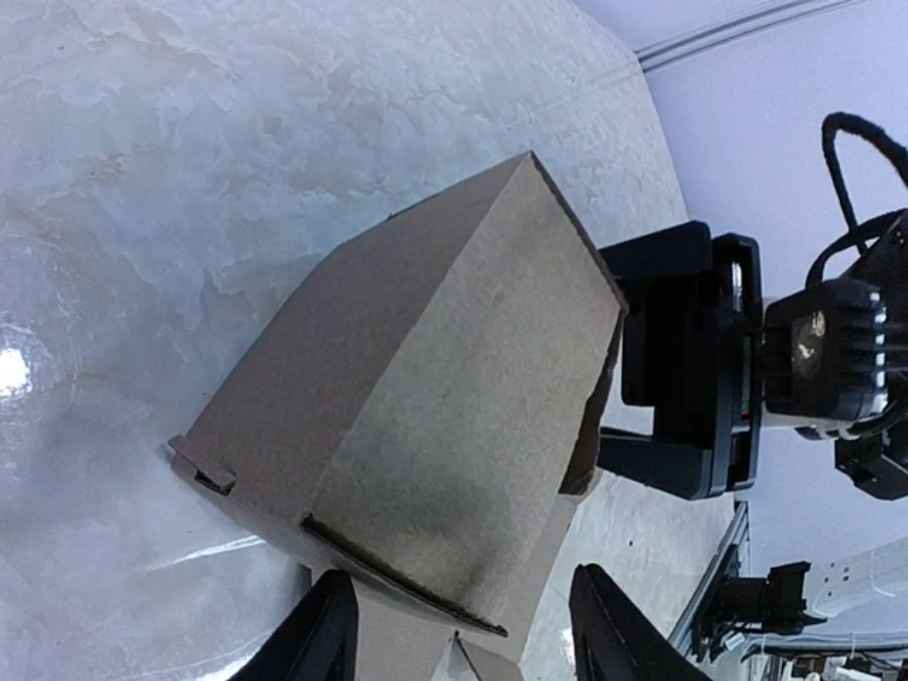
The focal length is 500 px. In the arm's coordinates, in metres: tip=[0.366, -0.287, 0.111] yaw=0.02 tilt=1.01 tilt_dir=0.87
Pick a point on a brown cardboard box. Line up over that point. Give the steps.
Brown cardboard box: pixel (389, 436)
Spot straight below the gripper: (440, 584)
Error right in the image ≈ -0.013 m
Error up in the image ≈ 0.031 m
Image right, in the arm's axes = (cos(yaw), sin(yaw)) = (cos(0.02), sin(0.02)) = (1.000, 0.020)
Image up, in the arm's axes = (-sin(yaw), cos(yaw)) = (-0.020, 1.000)
Move = error right · image right + error up · image up = -0.013 · (1.000, 0.020) + 0.031 · (-0.020, 1.000) = (-0.014, 0.031) m
Goal = tip + move = (0.366, -0.287) + (-0.014, 0.031) = (0.352, -0.256) m
Distance to move = √((-0.014)² + 0.031²) = 0.034 m
Lined up before the move (within 0.02 m)? 0.034 ≥ 0.02, so no
